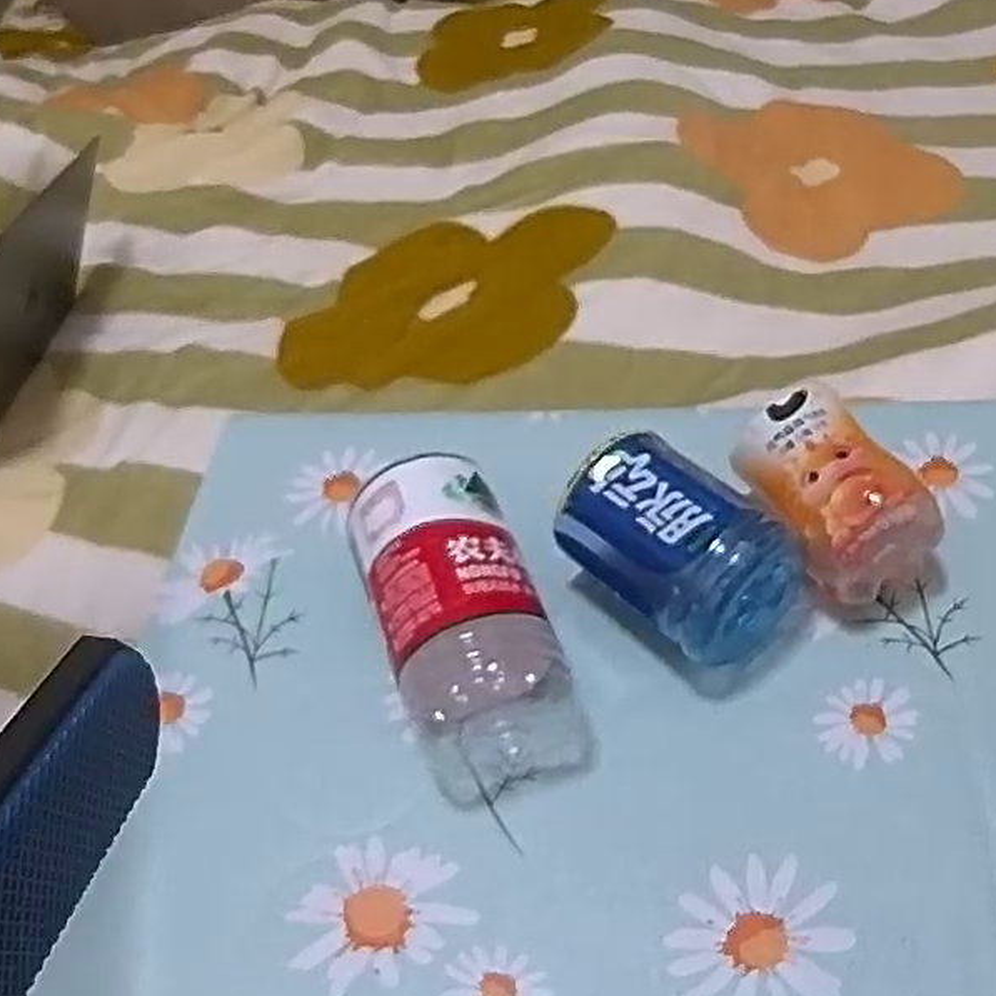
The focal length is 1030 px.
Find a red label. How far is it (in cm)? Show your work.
Pixel: (441, 573)
Edges: (376, 611), (517, 555)
Size in pixels = √((517 − 376)² + (611 − 555)²) = 152 px
True size ≈ 5.8 cm
Depth = focal length × true size ÷ size in pixels = 1030 × 5.8 ÷ 152 = 39.3 cm
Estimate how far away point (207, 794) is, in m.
0.36
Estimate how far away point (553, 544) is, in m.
0.46
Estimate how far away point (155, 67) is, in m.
1.31
